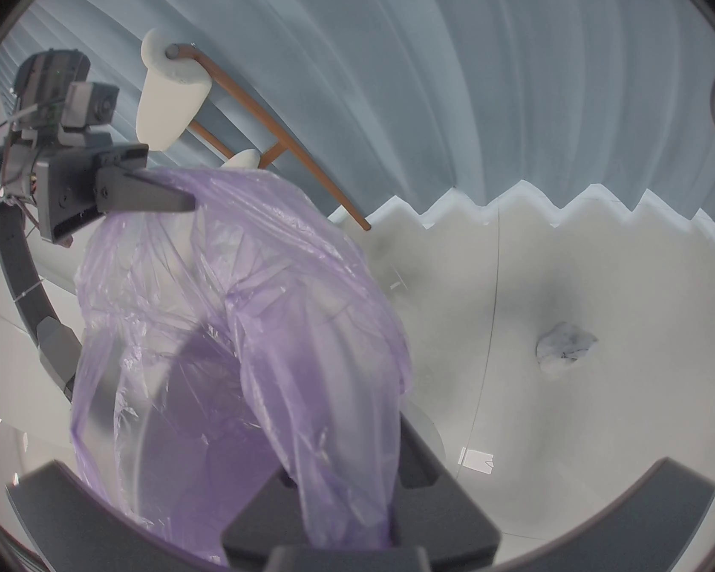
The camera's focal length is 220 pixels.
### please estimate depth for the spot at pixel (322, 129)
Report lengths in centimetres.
48 cm

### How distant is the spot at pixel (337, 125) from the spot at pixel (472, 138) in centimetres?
33 cm

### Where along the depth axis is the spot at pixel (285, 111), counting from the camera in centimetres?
42 cm

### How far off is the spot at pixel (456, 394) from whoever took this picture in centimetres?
39 cm

